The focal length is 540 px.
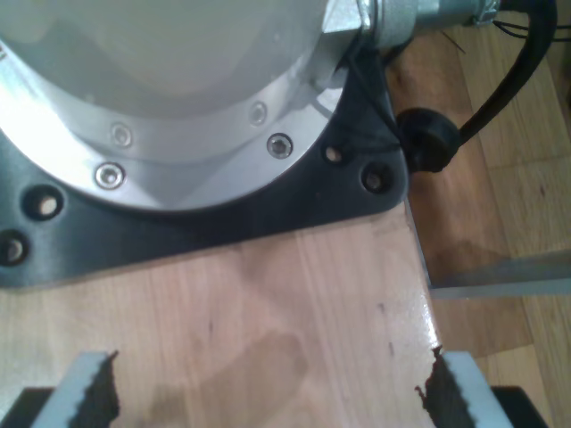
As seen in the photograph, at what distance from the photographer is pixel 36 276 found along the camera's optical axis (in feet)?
0.562

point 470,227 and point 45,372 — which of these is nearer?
point 45,372

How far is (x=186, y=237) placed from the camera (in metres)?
0.164

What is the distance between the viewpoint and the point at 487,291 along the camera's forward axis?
55.3cm

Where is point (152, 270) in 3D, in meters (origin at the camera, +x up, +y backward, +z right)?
(-0.018, -0.182, -0.045)

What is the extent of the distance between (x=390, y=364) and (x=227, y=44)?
141 millimetres

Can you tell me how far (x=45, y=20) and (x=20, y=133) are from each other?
0.345 ft

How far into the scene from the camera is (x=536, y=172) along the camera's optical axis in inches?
40.10

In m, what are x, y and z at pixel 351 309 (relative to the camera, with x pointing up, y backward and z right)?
(-0.032, -0.191, 0.023)

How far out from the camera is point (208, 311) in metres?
0.183

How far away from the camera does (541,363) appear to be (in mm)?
976

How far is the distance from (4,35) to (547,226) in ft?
3.478

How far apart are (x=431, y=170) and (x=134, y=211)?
0.358 ft

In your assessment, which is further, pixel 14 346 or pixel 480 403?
pixel 14 346

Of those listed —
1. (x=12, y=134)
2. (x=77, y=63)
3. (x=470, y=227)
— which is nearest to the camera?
(x=77, y=63)

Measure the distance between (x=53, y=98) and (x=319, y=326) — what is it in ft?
0.392

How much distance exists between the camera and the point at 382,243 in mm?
195

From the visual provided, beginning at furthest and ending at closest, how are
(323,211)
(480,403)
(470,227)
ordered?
1. (470,227)
2. (323,211)
3. (480,403)

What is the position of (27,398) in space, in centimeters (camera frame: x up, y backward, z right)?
(-3.6, -11.1, -5.2)

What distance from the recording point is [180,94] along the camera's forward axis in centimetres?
9.2

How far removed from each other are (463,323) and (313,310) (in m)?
0.852

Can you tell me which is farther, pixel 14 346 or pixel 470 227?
pixel 470 227

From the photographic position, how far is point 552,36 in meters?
0.217
